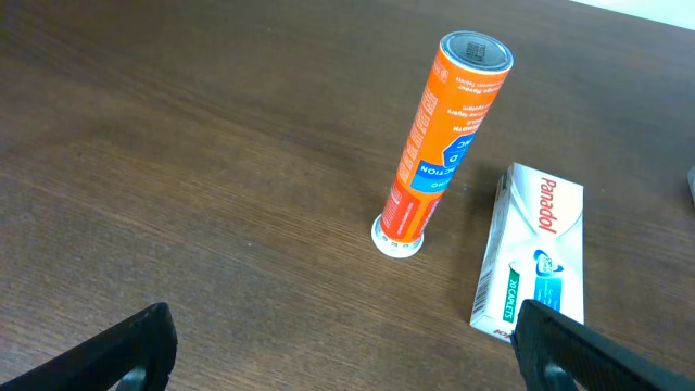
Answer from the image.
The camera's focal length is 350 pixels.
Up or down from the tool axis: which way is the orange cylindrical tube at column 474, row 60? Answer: Up
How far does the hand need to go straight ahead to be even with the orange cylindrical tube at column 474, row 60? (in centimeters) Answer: 7 centimeters
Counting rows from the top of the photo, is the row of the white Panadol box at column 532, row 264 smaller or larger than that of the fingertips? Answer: Smaller
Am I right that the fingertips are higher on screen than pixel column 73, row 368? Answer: Yes
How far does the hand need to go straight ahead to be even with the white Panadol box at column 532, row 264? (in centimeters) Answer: 10 centimeters
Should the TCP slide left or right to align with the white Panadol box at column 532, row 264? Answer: Right
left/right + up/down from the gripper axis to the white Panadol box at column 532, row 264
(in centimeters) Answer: Right 11 centimeters; down 5 centimeters
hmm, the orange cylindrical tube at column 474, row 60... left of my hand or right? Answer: Right
